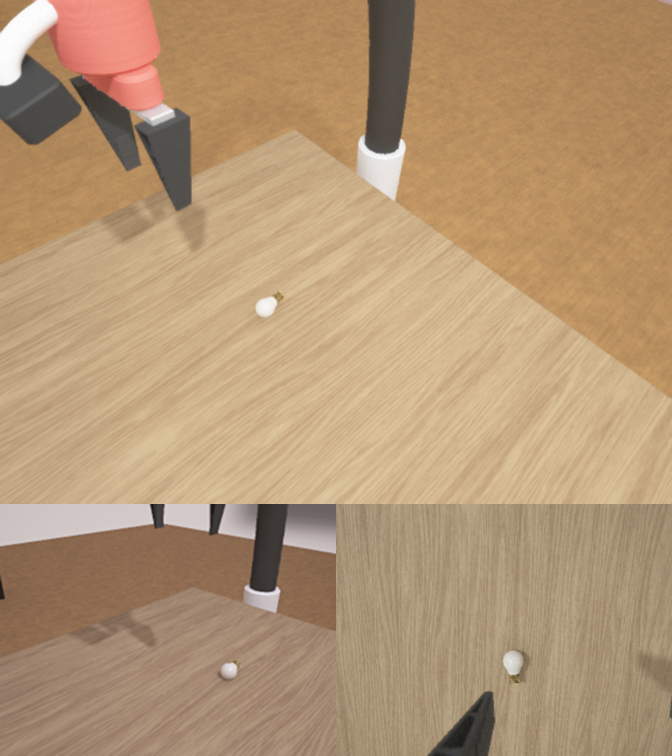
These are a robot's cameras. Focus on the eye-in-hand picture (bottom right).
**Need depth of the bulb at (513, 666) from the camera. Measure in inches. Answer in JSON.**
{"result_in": 13.7}

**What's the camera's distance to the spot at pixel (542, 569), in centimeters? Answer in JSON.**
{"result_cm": 33.8}

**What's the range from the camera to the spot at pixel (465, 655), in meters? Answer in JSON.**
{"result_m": 0.378}

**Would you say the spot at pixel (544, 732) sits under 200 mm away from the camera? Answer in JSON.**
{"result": false}

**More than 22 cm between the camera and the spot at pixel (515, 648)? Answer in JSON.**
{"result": true}

